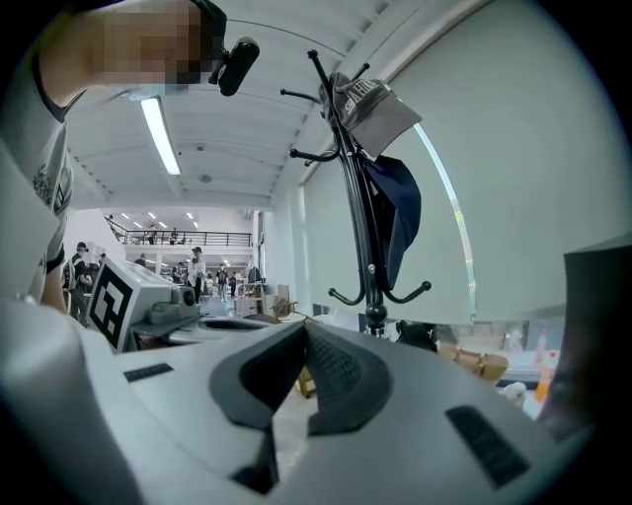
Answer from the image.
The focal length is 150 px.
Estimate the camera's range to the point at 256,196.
Depth: 294.5 centimeters.
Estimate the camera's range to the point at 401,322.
Depth: 79.0 centimeters.
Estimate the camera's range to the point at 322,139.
Depth: 146.1 centimeters.
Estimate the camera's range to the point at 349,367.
Depth: 6.5 centimeters.
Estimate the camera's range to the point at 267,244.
Depth: 332.8 centimeters.
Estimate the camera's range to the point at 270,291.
Depth: 307.3 centimeters.
